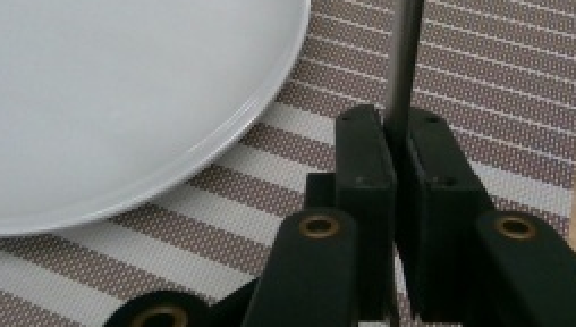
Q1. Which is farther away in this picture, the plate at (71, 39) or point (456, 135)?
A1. plate at (71, 39)

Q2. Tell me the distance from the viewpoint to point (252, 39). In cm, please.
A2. 21.2

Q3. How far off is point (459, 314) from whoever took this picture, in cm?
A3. 8.0

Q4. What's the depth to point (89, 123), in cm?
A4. 20.7

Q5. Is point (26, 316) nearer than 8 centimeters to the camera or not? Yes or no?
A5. No.

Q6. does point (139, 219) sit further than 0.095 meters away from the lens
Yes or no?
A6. Yes.

